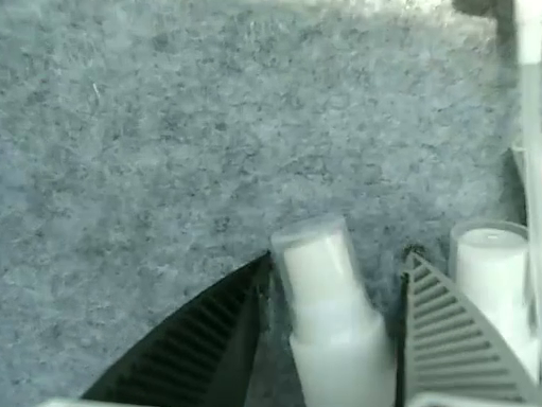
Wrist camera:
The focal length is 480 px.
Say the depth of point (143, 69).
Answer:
10.5 cm
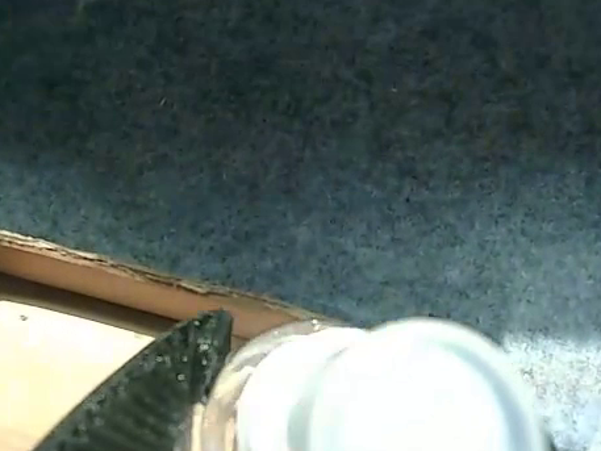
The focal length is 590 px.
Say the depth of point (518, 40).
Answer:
23.2 cm
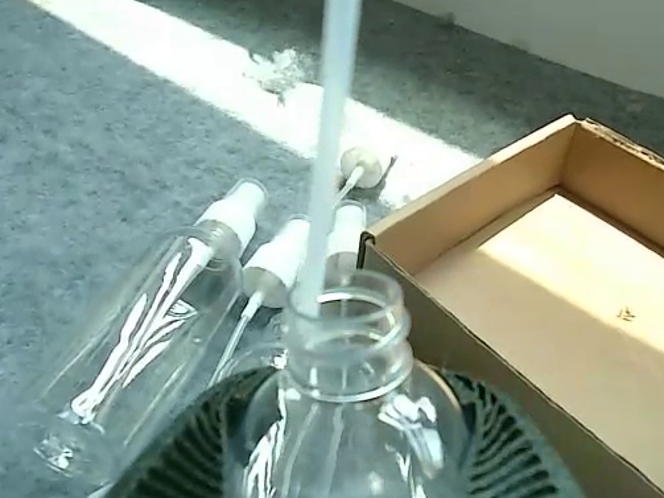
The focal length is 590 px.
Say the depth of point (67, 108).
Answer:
34.5 cm
